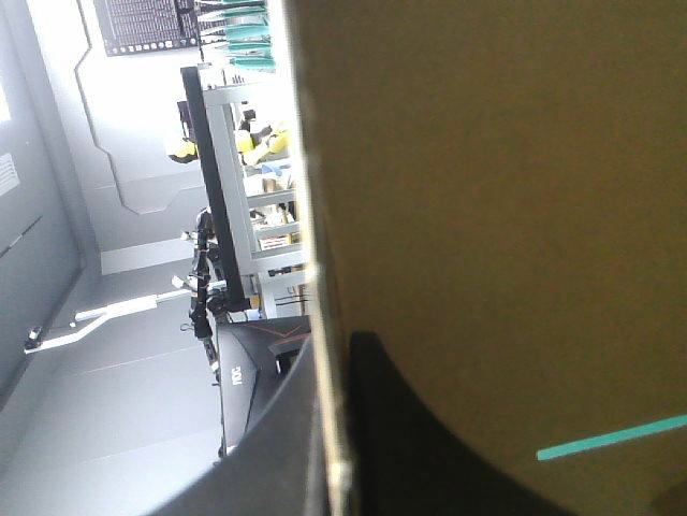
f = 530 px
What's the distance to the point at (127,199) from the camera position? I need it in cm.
Around 370.3 cm.
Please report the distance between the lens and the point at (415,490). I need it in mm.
Around 62 mm.
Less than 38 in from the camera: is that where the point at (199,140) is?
Nope.
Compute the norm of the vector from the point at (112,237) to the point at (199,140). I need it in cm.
Around 267.5 cm.
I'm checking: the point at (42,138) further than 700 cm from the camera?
Nope.
